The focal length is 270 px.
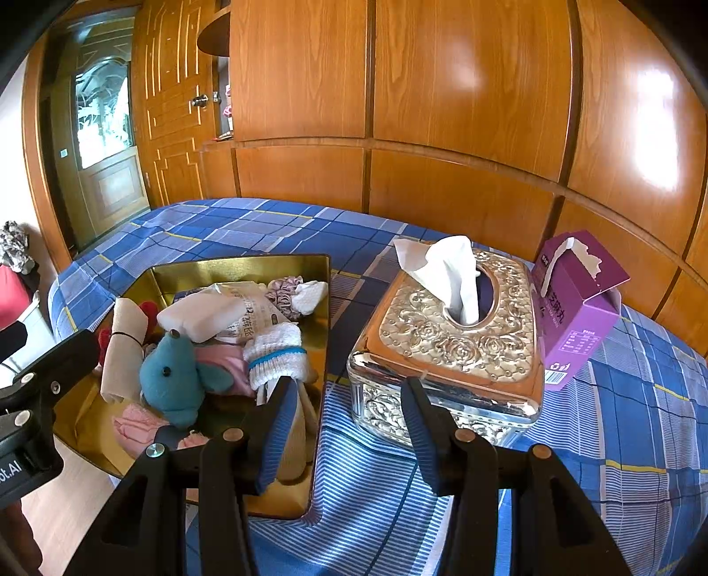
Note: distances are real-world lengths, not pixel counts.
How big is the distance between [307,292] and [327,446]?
15.6 centimetres

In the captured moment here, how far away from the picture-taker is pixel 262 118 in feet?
1.682

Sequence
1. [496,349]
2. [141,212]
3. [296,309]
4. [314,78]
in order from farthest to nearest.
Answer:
[141,212], [314,78], [296,309], [496,349]

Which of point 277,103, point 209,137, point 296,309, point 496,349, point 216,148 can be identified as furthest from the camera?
point 209,137

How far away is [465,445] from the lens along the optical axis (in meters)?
0.068

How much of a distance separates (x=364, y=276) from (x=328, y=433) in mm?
225

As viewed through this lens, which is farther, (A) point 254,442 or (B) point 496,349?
(B) point 496,349

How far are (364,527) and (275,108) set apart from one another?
2.374 ft

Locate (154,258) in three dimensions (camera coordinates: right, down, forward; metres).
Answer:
(-0.390, -0.104, 0.442)

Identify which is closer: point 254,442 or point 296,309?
point 254,442

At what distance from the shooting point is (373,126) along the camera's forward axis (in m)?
0.442

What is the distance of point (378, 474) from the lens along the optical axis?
0.177m

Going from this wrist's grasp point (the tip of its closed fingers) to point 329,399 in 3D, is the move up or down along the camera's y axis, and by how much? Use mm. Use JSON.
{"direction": "down", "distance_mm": 41}

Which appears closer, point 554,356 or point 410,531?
point 410,531

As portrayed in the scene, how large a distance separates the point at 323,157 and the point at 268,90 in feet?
0.749

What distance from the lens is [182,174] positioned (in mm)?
1218

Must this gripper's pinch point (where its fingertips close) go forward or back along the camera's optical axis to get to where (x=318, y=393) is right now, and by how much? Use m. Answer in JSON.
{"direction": "forward", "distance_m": 0.077}

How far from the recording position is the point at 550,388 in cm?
22.3

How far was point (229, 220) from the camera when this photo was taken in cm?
55.0

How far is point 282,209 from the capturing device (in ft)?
1.876

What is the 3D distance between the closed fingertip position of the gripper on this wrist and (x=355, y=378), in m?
0.029

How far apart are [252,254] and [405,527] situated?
1.392 feet

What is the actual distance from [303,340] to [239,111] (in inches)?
24.91

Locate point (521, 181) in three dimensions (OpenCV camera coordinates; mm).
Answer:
(315, -232, 379)

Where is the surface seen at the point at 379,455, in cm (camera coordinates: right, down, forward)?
(2.5, 11.3, 19.0)

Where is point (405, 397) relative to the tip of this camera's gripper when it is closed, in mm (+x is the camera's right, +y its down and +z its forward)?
(22, -1, -23)

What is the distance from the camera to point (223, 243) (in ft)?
1.521
